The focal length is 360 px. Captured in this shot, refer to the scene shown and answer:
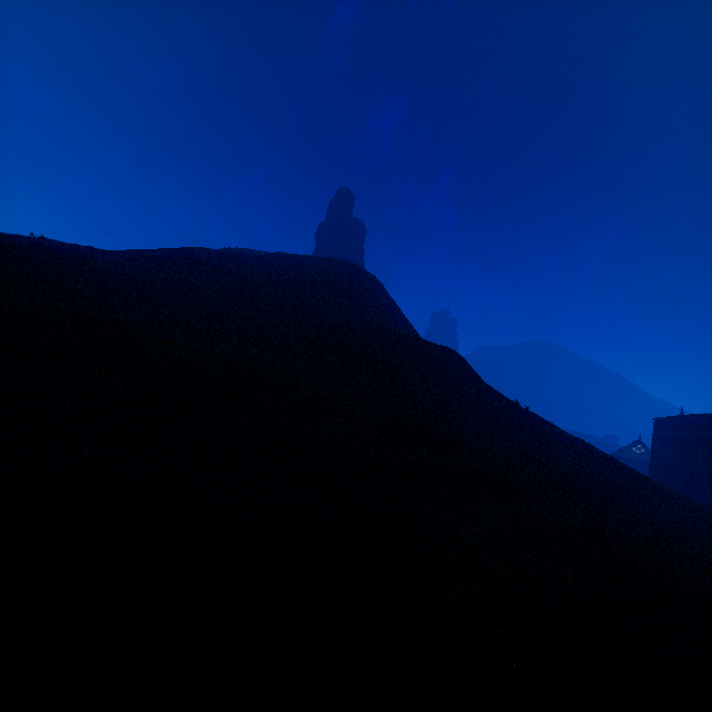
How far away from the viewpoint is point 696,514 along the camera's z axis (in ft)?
80.6

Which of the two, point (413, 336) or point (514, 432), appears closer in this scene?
point (514, 432)

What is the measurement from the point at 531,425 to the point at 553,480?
957cm

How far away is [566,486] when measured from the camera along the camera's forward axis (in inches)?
836

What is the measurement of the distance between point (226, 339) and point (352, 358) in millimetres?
8048

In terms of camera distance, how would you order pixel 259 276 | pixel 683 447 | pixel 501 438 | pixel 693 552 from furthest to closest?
pixel 683 447, pixel 259 276, pixel 501 438, pixel 693 552

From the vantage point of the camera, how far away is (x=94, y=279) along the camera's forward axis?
70.3 feet

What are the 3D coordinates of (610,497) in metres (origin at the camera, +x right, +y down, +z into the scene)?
(16.38, 9.14, 22.94)

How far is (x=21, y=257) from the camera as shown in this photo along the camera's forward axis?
18.3m

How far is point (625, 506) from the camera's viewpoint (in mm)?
22516

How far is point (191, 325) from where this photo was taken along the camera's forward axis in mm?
22359

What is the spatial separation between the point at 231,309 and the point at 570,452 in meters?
29.7

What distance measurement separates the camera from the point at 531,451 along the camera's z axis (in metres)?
25.5

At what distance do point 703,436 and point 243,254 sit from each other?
58.4 m

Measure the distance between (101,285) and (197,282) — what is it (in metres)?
8.48

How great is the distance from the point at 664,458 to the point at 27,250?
2665 inches

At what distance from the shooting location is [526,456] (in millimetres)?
22906

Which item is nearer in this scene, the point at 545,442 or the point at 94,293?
the point at 94,293

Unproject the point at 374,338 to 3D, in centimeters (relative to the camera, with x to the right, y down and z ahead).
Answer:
(142, -133, 2753)

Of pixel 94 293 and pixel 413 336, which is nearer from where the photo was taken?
pixel 94 293

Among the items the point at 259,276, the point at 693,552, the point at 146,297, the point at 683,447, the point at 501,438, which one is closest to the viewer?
the point at 693,552

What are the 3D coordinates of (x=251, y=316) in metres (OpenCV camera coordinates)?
(-7.99, -3.04, 27.36)

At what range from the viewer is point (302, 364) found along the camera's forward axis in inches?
845
